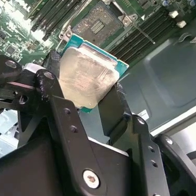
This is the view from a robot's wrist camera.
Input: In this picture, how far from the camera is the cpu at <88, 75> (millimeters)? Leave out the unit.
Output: 143
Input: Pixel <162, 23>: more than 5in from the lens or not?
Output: yes
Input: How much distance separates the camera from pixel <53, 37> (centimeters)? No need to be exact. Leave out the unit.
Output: 31
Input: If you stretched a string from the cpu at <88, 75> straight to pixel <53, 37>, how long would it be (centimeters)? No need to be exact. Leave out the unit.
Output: 19
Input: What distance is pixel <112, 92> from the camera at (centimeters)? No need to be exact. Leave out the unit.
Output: 15
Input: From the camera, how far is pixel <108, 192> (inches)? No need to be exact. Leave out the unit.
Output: 3
